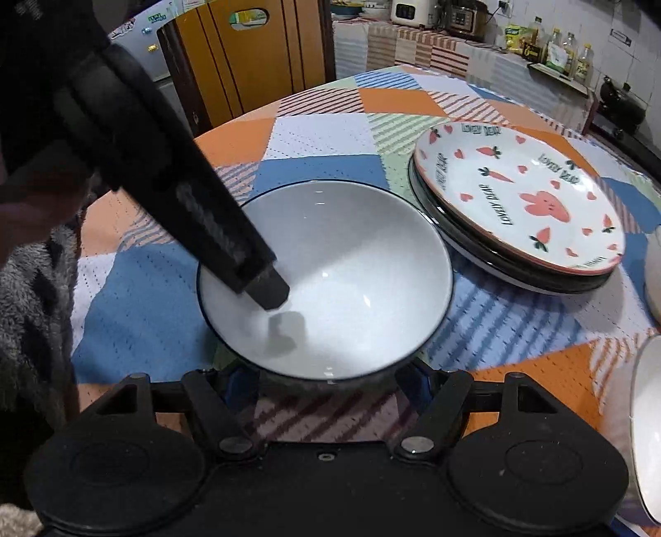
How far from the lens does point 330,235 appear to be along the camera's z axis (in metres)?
0.17

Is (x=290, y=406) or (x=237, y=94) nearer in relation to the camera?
(x=290, y=406)

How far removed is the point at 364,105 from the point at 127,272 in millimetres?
384

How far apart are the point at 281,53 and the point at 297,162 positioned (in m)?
0.47

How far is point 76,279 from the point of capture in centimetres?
21.6

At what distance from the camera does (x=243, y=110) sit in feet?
1.89

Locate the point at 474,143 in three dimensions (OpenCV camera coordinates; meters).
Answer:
(0.152, -0.148, 0.265)

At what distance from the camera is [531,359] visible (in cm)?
16.7

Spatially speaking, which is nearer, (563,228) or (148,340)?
(148,340)

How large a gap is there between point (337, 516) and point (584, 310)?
0.25 meters

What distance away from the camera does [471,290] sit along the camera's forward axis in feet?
0.65

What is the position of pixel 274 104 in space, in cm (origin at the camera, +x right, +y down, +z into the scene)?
(-7.9, -28.6, 41.5)

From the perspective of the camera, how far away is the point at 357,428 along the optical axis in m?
0.15

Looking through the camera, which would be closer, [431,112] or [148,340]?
[148,340]

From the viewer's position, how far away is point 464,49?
923mm

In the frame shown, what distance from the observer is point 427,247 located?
142 millimetres

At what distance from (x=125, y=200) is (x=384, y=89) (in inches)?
17.25
